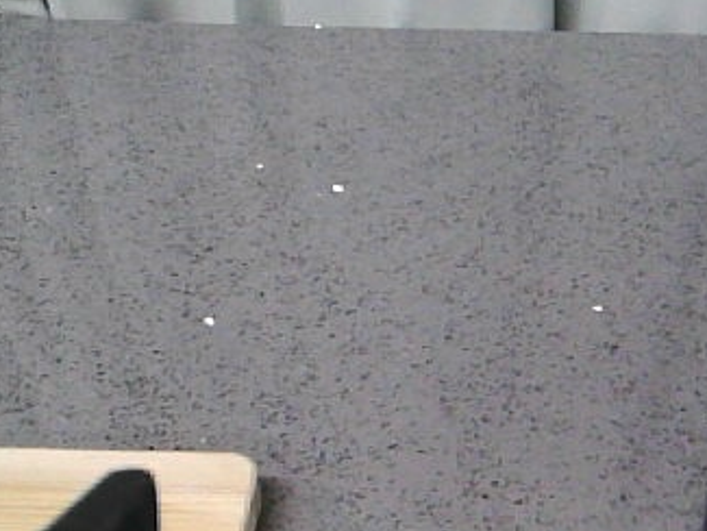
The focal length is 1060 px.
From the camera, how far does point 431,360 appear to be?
0.40 metres

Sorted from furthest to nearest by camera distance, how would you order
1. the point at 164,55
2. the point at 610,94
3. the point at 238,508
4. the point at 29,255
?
the point at 164,55
the point at 610,94
the point at 29,255
the point at 238,508

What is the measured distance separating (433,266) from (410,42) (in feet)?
0.68

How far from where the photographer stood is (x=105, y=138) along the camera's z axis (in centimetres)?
53.7

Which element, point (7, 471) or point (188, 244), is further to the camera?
point (188, 244)

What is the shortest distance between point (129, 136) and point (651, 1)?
0.30 m

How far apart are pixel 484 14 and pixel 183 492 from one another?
37.4cm

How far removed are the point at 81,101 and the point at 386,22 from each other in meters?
0.18

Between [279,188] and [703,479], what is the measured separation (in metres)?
0.24

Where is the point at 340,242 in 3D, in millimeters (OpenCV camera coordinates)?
(-6, -10, 463)

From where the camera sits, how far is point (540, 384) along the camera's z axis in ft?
1.28

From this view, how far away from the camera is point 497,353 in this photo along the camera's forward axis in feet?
1.33

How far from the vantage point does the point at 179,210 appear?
0.49 m

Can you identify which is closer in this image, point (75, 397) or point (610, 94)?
point (75, 397)

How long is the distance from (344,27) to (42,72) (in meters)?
0.17

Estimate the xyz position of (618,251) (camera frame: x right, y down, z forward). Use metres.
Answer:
(0.114, -0.006, 0.451)

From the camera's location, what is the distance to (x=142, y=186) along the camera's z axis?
503 millimetres

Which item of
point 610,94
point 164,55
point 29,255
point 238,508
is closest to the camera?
point 238,508

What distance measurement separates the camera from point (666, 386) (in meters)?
0.39

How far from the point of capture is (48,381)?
1.326 ft

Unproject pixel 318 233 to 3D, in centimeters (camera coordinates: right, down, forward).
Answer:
(-1.5, -1.4, 46.9)

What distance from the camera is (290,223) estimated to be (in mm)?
476

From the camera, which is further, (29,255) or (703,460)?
(29,255)
